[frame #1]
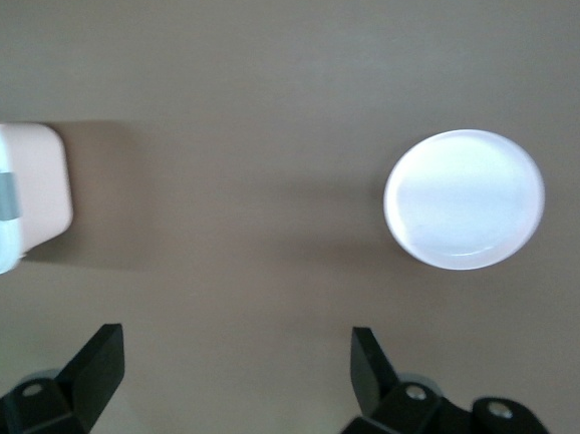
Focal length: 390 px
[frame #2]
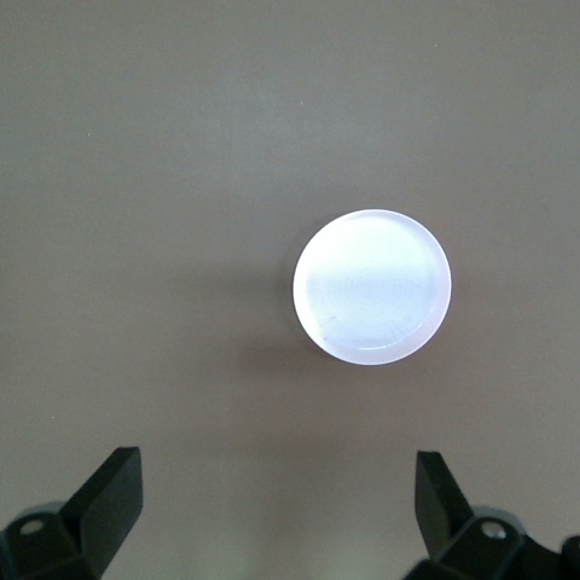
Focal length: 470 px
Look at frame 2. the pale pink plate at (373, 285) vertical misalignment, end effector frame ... up 2 cm
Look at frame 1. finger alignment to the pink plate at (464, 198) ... right 27 cm / up 2 cm
